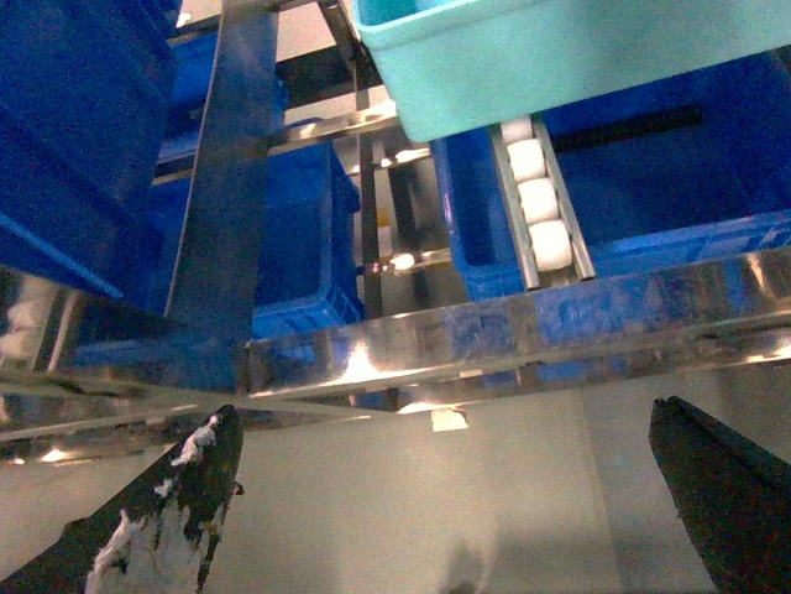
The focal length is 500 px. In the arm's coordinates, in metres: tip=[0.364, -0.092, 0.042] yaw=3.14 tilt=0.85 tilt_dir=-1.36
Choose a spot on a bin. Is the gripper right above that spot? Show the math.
Bin: pixel (555, 56)
Going straight down, the gripper lands at: (505, 440)
Error right in the picture: about 0.050 m
Error up in the picture: about 0.214 m
Picture right, in the arm's axes = (cos(yaw), sin(yaw)) = (cos(3.14), sin(3.14)) = (-1.000, 0.002)
Picture up, in the arm's axes = (-sin(yaw), cos(yaw)) = (-0.002, -1.000)
Move = error right * picture right + error up * picture up = 0.050 * (-1.000, 0.002) + 0.214 * (-0.002, -1.000) = (-0.050, -0.214) m
Goal = tip + move = (0.364, -0.092) + (-0.050, -0.214) = (0.314, -0.306) m
Length of the move = sqrt((-0.050)^2 + (-0.214)^2) = 0.220 m
Lined up (within 0.02 m)? 0.220 >= 0.02, so no
